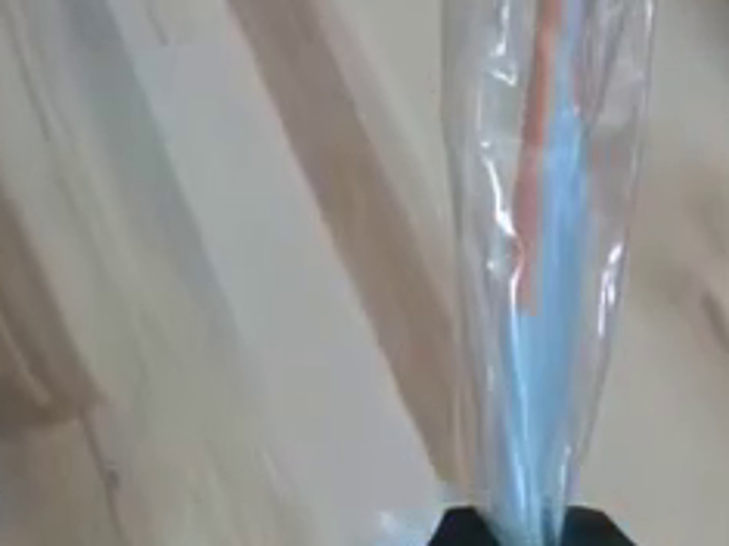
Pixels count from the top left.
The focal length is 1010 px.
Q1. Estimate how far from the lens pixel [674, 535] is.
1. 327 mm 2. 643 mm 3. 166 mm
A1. 1

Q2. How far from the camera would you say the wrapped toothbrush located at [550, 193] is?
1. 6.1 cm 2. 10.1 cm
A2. 2

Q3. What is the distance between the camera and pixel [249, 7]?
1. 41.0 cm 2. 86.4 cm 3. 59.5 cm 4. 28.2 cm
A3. 1

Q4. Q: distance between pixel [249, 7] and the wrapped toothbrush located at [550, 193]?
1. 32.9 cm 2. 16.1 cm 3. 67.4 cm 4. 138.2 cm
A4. 1

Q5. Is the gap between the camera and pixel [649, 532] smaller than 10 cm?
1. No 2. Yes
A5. 1

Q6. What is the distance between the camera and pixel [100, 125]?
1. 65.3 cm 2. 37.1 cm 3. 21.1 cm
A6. 2

